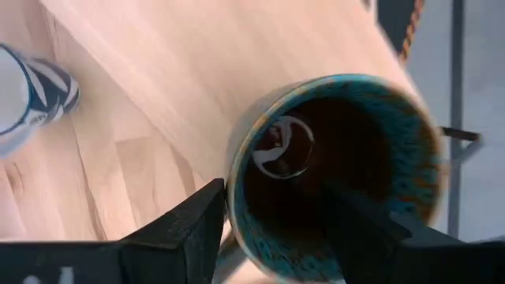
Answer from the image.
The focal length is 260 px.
Judging by the picture, is the gripper right of the white blue-rimmed ceramic mug seen at 39,89 or left of it?
right
Are my jaws positioned on the left of the dark speckled mug seen at 339,128?
yes
depth check: moving the white blue-rimmed ceramic mug seen at 39,89 to the dark speckled mug seen at 339,128, does it go closer to the camera or farther from it?
closer
